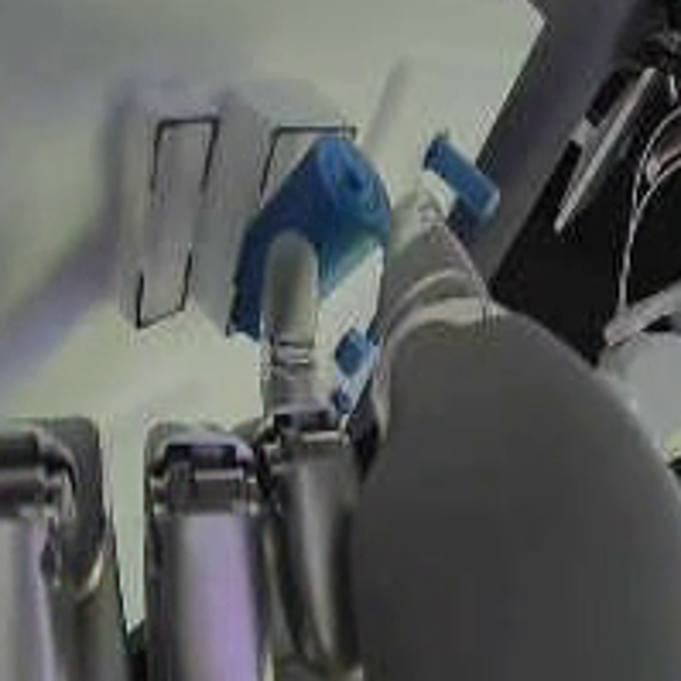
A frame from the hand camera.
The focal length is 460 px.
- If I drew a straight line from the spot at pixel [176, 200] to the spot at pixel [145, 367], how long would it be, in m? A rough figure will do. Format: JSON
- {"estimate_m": 0.07}
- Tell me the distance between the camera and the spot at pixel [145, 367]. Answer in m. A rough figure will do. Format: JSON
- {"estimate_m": 0.17}
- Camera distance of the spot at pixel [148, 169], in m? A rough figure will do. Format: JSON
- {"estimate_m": 0.11}
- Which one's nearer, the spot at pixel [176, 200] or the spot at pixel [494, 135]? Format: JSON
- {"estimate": "spot at pixel [176, 200]"}
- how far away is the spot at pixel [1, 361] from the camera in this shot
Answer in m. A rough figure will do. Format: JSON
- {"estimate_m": 0.11}
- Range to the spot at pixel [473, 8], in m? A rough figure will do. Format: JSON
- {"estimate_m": 0.20}
